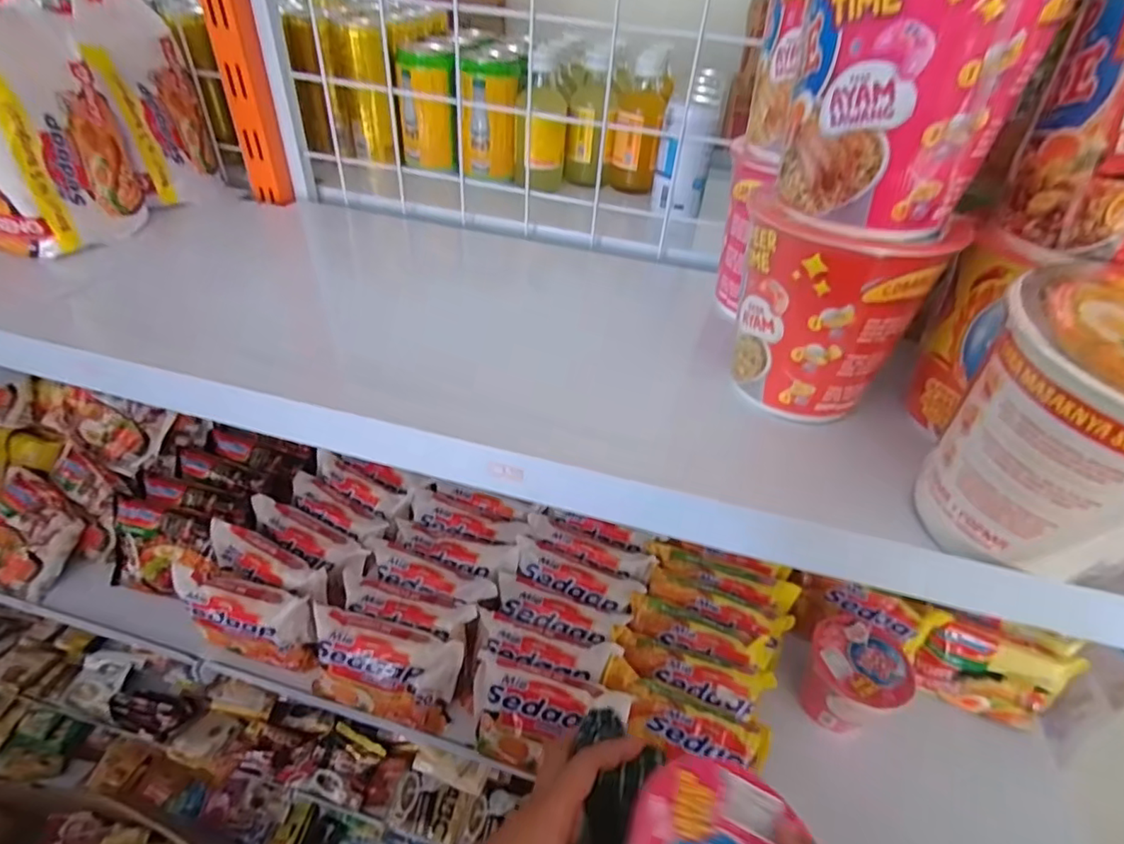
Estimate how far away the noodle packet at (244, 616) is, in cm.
57.2
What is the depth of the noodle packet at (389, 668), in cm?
53.9
